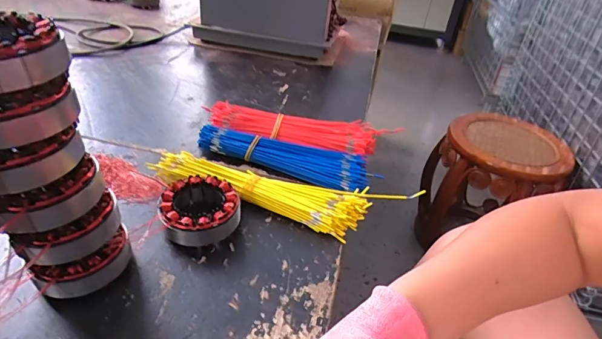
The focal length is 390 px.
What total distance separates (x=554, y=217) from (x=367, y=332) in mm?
181

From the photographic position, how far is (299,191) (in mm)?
471

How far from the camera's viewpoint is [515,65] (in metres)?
1.502

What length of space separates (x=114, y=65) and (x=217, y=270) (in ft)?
1.869

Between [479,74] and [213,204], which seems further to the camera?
[479,74]

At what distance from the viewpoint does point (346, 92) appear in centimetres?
79.5

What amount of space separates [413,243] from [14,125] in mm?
1128

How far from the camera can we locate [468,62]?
244.2 centimetres

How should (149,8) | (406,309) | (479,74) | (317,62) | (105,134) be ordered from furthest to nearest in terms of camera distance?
(479,74) > (149,8) > (317,62) > (105,134) > (406,309)

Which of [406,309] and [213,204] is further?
[213,204]

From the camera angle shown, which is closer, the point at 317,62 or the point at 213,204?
the point at 213,204

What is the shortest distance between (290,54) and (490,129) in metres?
0.612

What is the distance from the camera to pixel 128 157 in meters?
0.541

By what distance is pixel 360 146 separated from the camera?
1.865ft

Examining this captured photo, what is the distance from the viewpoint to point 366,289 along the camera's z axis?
3.428 ft

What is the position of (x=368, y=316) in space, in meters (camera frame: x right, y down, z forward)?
(0.043, 0.094, 0.248)

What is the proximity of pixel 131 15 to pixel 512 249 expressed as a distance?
110.4 centimetres

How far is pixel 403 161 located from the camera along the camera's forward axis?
1618 millimetres

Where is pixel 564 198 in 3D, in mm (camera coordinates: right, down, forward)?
(214, 24, 316)

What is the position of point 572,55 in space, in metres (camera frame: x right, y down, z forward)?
(0.742, -0.312, 1.066)

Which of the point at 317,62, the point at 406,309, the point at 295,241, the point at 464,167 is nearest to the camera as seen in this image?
the point at 406,309

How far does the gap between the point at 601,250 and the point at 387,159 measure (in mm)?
1321

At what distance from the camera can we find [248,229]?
0.452m
